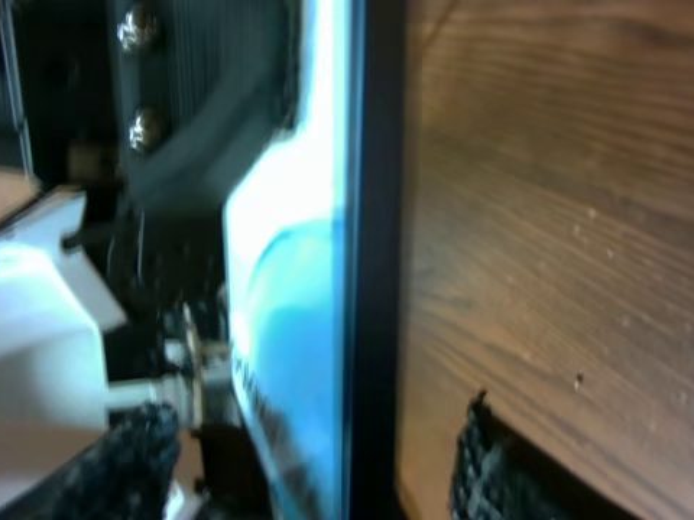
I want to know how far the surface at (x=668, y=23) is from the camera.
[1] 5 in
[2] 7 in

[2] 7 in

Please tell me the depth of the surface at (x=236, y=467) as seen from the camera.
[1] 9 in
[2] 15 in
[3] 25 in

[2] 15 in

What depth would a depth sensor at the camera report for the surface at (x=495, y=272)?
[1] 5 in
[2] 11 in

[2] 11 in

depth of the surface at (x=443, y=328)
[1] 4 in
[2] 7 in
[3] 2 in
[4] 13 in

[4] 13 in

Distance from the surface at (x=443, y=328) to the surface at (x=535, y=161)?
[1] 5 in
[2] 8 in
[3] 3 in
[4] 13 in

[1] 5 in

